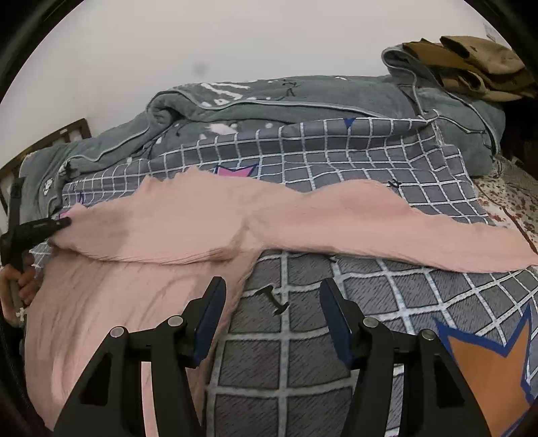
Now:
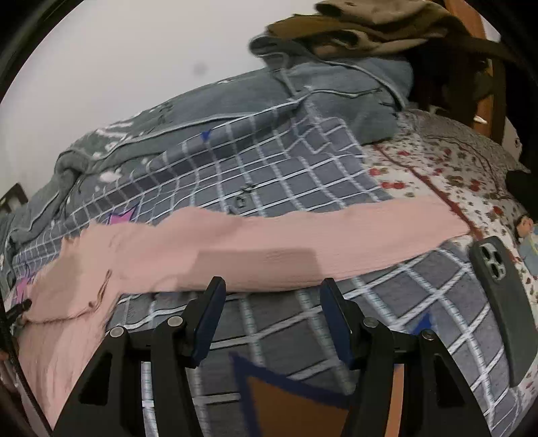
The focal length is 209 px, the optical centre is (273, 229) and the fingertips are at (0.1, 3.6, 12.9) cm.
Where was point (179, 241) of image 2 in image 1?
[359, 209]
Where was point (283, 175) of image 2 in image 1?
[420, 182]
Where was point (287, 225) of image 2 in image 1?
[442, 223]
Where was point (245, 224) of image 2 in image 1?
[412, 213]
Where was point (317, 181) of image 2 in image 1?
[445, 195]
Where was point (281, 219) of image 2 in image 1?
[435, 217]
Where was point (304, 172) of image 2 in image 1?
[435, 185]
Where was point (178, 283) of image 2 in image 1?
[360, 249]
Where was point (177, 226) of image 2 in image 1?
[355, 195]
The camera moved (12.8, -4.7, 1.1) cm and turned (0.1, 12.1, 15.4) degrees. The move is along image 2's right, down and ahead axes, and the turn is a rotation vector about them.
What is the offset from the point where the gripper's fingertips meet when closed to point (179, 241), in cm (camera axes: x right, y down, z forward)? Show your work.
In image 1: (359, 209)
Lens distortion: too large to triangulate
Depth ≈ 19.4 cm
Right of the camera ≈ -9.4 cm
Down from the camera ≈ 1.2 cm
From the fingertips = (right, down, depth) - fingertips = (-9.4, 1.2, 19.4) - (0.1, 3.6, 12.9) = (-9.5, -2.4, 6.5) cm
Between the fingers? no
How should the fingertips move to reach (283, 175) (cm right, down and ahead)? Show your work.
In image 1: (420, 182)
Lens distortion: too large to triangulate
Depth ≈ 28.7 cm
Right of the camera ≈ 1.5 cm
Down from the camera ≈ -7.5 cm
From the fingertips = (right, down, depth) - fingertips = (1.5, -7.5, 28.7) - (0.1, 3.6, 12.9) = (1.4, -11.1, 15.8) cm
Between the fingers? no
